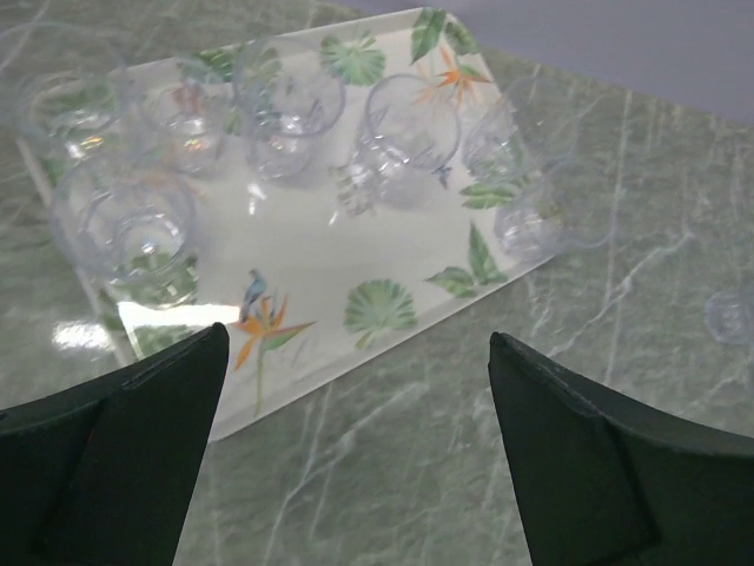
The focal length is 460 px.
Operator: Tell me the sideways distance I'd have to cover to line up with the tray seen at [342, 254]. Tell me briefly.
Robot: Maybe 2.7 centimetres left.
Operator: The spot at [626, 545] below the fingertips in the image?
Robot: Yes.
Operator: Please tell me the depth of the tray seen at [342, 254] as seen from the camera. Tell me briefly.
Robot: About 42.3 centimetres from the camera.
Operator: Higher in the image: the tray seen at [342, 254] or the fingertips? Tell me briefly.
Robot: The tray seen at [342, 254] is higher in the image.
